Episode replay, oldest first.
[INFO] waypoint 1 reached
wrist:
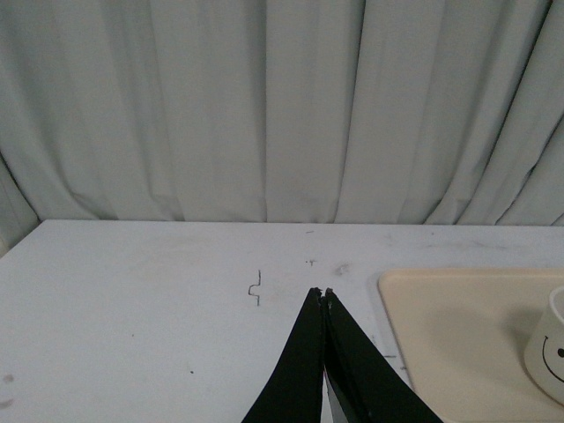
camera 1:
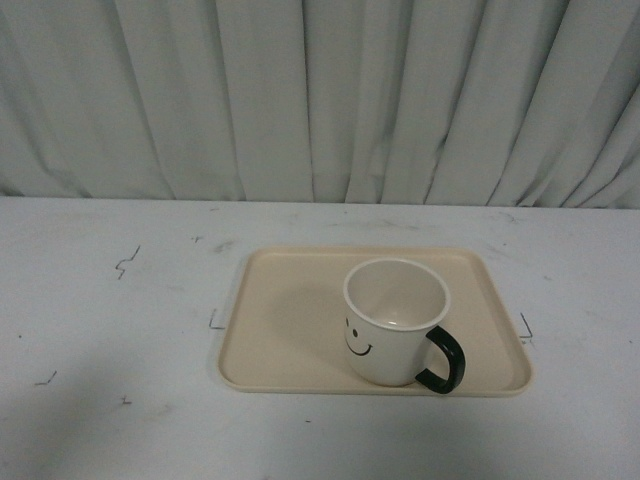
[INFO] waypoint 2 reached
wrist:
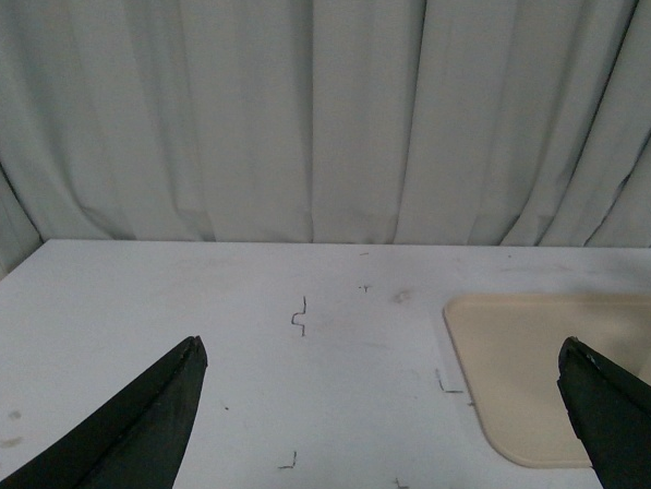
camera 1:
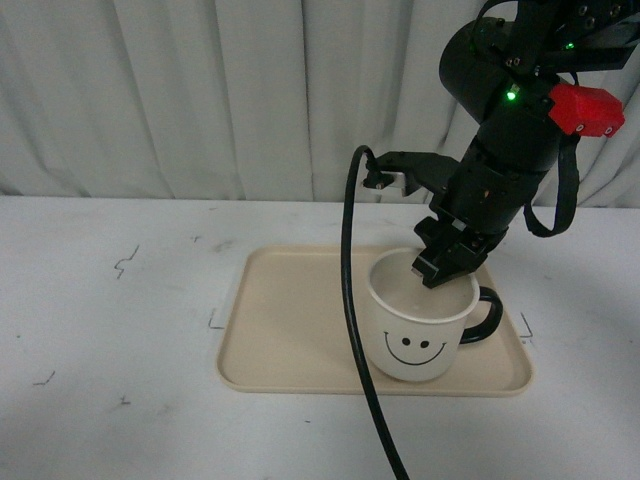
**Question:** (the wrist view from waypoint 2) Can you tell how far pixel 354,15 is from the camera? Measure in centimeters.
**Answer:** 45.9 cm

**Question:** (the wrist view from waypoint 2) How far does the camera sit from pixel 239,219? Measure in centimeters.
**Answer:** 62.4 cm

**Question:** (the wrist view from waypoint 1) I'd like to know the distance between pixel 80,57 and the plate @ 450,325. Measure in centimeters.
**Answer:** 57.5 cm

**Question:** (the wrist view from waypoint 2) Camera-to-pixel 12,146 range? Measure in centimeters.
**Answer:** 56.1 cm

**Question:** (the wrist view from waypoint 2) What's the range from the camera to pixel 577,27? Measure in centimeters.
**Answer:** 47.1 cm

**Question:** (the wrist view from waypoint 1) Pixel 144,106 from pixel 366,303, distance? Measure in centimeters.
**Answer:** 41.0 cm

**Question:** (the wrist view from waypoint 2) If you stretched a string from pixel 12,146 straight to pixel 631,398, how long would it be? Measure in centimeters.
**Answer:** 68.3 cm

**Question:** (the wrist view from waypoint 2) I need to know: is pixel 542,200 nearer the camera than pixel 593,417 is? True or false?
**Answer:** false

